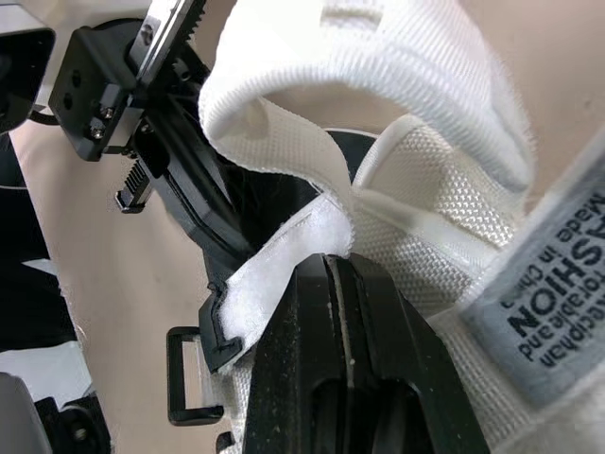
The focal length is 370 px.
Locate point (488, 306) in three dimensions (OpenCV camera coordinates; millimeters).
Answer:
(37, 16, 73)

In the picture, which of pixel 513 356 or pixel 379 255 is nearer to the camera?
pixel 513 356

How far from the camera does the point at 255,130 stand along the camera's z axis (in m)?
0.076

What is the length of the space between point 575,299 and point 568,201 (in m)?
0.017

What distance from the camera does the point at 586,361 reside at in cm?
6.3

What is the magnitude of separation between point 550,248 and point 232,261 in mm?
98

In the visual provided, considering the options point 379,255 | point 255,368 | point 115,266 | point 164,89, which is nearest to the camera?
point 255,368

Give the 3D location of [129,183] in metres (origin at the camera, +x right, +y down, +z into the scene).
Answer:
(-0.084, -0.022, 0.176)

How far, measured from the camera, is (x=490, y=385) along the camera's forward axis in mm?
68

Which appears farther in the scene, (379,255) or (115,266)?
(115,266)

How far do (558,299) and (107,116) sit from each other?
14.1 cm

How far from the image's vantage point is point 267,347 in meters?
0.064

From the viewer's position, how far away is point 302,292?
7.0cm

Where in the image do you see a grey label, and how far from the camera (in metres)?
(557, 275), 0.064 metres

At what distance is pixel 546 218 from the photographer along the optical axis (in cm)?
6.7

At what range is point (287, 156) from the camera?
8.0 cm

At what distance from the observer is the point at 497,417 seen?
66 millimetres

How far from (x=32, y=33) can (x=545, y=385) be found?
6.25 inches
